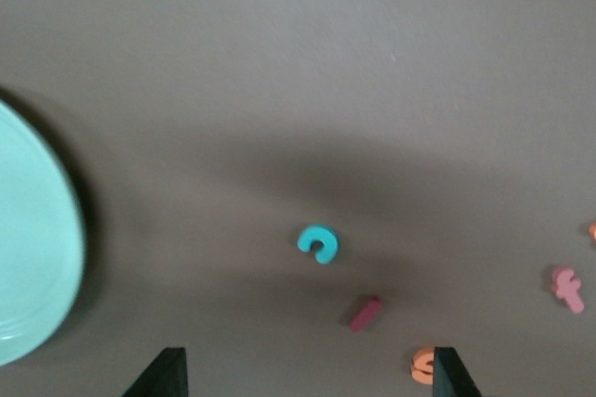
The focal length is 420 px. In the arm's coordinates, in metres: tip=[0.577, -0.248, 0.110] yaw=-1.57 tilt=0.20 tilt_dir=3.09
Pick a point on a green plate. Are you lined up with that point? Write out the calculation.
Green plate: pixel (35, 231)
Where the gripper would land: (322, 246)
Offset right in the image ≈ -0.186 m
Offset up in the image ≈ 0.012 m
Image right, in the arm's axes = (cos(yaw), sin(yaw)) = (cos(-1.57), sin(-1.57)) = (0.001, -1.000)
Image up, in the arm's axes = (-sin(yaw), cos(yaw)) = (1.000, 0.001)
Move = offset right × image right + offset up × image up = -0.186 × (0.001, -1.000) + 0.012 × (1.000, 0.001) = (0.012, 0.186) m
Target = tip + move = (0.577, -0.248) + (0.012, 0.186) = (0.589, -0.062) m
Distance to move = √(0.012² + 0.186²) = 0.186 m
Lined up (within 0.02 m)? 0.186 ≥ 0.02, so no
